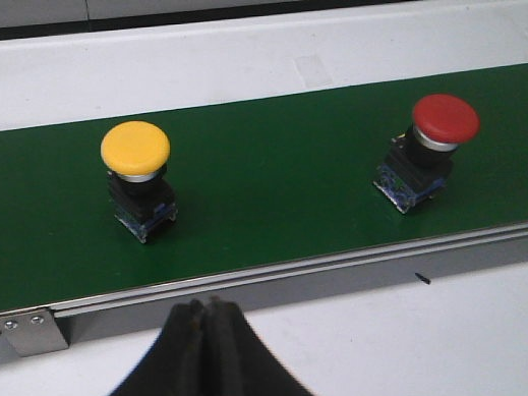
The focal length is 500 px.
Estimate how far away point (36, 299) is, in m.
0.304
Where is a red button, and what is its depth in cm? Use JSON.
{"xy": [444, 117], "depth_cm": 29.3}
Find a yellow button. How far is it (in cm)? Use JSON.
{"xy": [134, 147], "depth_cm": 27.4}
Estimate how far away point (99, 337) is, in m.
0.365
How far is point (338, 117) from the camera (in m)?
0.396
